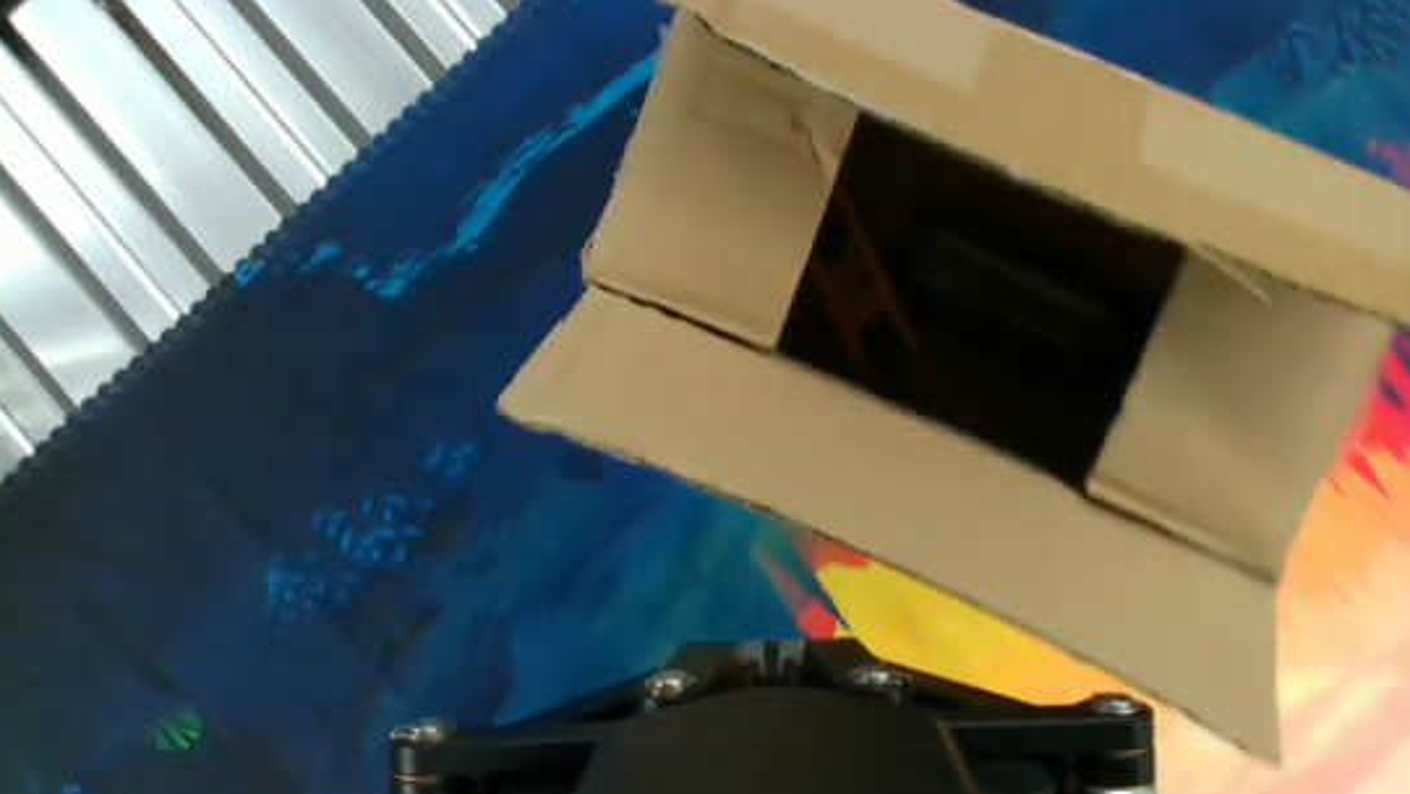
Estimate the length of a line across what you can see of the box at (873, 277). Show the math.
True size ≈ 20.6 cm
Edge pixels: (620, 171), (1325, 469)
Apparent size = sqrt((1325 - 620)^2 + (469 - 171)^2) = 765 px
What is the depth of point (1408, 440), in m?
0.452
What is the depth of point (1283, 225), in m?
0.287
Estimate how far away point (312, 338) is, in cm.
46.5
